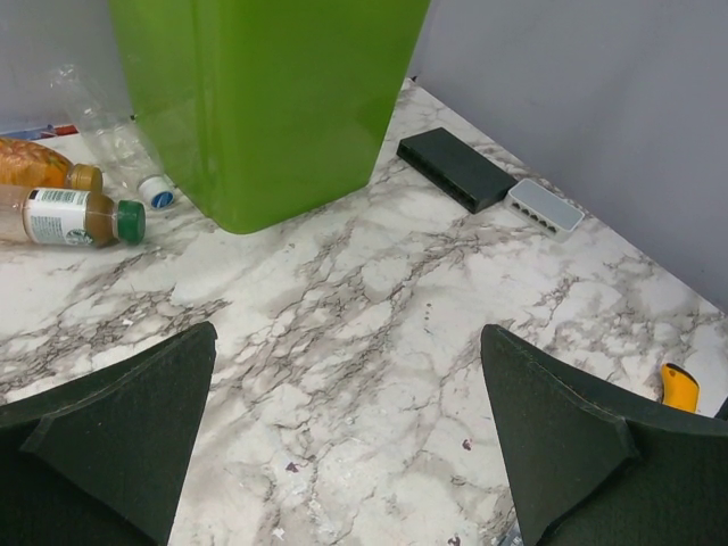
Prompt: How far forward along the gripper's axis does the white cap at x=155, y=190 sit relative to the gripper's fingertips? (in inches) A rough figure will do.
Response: 12 in

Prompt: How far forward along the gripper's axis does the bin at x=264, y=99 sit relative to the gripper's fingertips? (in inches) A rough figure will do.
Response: 11 in

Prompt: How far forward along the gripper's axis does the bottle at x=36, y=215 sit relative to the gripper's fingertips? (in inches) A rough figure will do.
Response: 9 in

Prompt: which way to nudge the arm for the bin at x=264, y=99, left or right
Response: Left

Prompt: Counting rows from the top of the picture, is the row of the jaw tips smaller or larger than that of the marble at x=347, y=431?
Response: Smaller

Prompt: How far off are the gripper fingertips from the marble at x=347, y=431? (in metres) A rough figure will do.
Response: 0.25 m

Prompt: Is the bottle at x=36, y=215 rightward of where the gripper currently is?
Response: No

